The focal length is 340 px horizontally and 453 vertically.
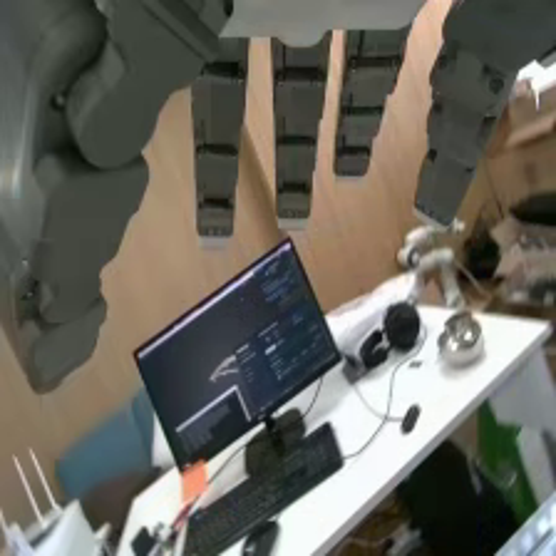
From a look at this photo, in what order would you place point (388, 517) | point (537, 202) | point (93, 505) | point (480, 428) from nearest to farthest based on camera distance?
point (480, 428) → point (388, 517) → point (93, 505) → point (537, 202)

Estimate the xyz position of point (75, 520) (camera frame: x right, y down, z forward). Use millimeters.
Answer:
(-672, 599, 1100)

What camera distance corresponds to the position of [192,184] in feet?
8.617

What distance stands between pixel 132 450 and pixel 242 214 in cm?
150.0

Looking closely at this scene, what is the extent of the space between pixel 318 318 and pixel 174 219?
6.161 feet

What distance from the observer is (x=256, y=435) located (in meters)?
1.102

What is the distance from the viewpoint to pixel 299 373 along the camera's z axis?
1014mm

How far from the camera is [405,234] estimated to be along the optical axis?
280.6 cm

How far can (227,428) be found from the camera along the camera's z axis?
99.6 centimetres

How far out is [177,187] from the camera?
2602mm

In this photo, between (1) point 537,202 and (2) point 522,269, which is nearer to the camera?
(2) point 522,269

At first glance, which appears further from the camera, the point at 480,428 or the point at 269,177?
the point at 269,177

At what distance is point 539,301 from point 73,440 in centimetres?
306.6

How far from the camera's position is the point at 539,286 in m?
1.908

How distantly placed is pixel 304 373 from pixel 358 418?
0.189 meters

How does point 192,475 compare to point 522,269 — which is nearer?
point 192,475

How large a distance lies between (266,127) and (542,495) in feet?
6.901

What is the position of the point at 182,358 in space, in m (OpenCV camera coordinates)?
(-0.292, 0.182, 1.002)

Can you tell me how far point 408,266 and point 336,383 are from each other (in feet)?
5.622

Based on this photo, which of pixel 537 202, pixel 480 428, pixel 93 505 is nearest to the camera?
pixel 480 428

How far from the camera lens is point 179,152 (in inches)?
102.49

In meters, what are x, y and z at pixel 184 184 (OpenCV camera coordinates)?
(-0.744, -0.532, 2.615)

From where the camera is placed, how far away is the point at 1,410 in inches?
92.05
